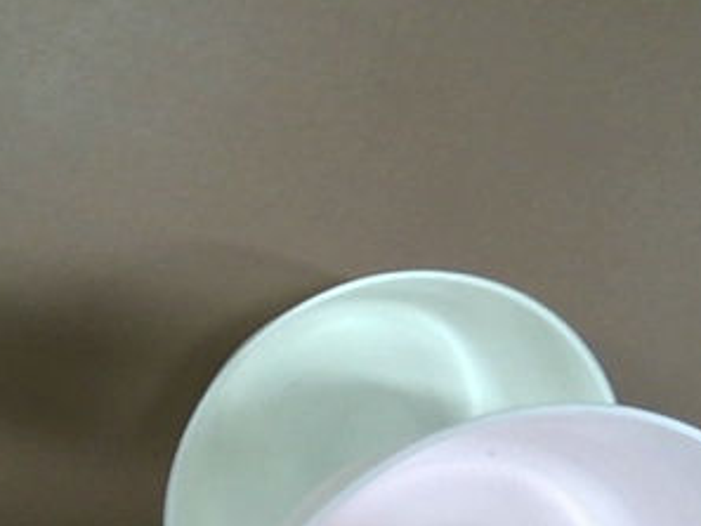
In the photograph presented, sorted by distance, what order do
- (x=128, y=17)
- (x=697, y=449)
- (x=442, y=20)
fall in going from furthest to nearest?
1. (x=442, y=20)
2. (x=128, y=17)
3. (x=697, y=449)

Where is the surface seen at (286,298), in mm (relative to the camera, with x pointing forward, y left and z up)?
(252, 18, -10)

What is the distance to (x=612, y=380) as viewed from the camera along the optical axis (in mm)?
287

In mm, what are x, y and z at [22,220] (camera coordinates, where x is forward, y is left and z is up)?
(229, 83, 11)

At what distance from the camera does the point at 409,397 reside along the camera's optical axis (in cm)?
26.0

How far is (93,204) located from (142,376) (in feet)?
0.155

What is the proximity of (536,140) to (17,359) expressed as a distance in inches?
6.10

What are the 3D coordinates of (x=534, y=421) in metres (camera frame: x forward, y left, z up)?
(0.156, -0.031, -0.027)

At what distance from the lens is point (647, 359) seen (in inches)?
11.40

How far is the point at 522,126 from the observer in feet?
0.876

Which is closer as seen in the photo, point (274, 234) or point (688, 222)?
point (274, 234)

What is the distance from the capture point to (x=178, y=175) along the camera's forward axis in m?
0.240

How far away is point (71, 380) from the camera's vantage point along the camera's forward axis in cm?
23.7

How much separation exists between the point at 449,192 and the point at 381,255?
2.6 cm

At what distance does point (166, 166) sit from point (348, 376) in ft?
0.246

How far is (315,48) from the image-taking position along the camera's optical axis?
0.809 feet

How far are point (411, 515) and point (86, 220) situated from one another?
0.113 m

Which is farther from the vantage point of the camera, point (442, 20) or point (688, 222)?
point (688, 222)

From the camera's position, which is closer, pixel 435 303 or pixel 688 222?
pixel 435 303

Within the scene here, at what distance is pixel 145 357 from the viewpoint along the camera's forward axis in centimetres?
24.2

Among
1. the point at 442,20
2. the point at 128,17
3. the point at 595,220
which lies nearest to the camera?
the point at 128,17

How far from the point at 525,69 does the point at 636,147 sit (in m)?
0.042

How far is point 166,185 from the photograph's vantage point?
239mm
